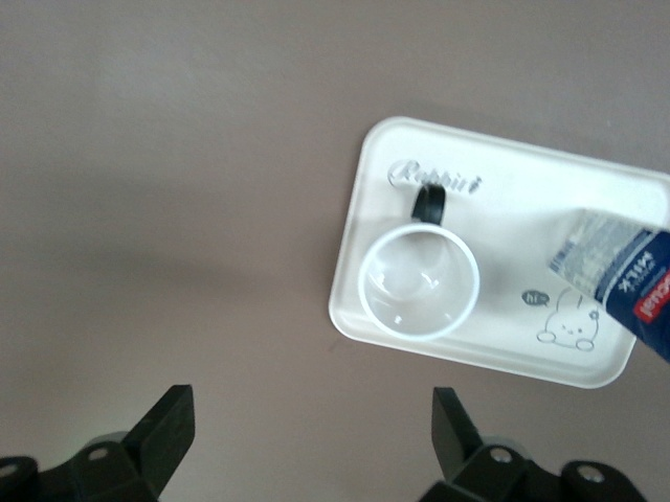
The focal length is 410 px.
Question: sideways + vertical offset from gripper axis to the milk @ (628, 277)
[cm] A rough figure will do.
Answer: 21 cm right, then 4 cm up

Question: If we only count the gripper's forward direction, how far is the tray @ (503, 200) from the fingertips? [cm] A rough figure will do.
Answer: 23 cm

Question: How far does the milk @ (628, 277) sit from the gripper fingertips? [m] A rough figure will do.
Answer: 0.25 m

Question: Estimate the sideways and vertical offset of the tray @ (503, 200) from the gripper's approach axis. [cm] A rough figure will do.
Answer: 17 cm right, then 9 cm up

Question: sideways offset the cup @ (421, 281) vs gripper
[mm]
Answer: 93 mm right

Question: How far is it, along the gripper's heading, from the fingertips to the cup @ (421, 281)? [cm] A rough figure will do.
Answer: 24 cm

